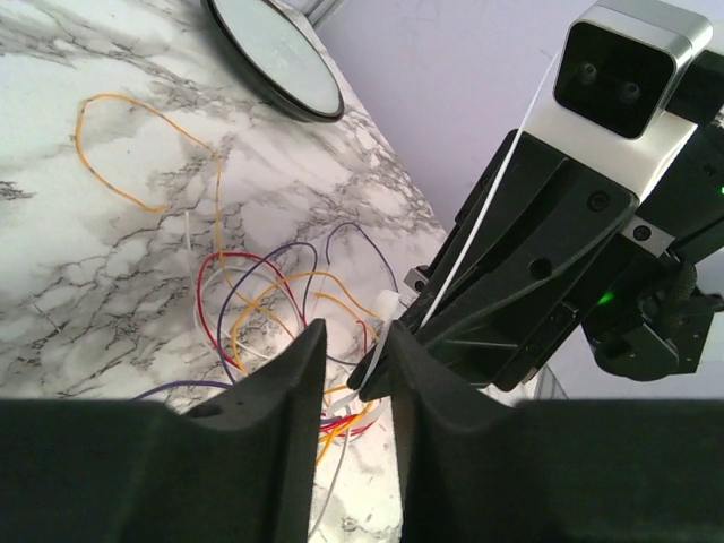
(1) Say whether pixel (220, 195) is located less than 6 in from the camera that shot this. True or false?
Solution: False.
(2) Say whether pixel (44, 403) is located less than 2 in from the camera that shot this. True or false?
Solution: True.
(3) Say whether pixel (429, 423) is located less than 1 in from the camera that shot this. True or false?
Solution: False.
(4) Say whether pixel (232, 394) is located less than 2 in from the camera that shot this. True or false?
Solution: False.
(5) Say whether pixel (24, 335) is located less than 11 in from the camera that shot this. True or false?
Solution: True.
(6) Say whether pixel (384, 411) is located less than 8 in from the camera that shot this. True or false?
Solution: False.
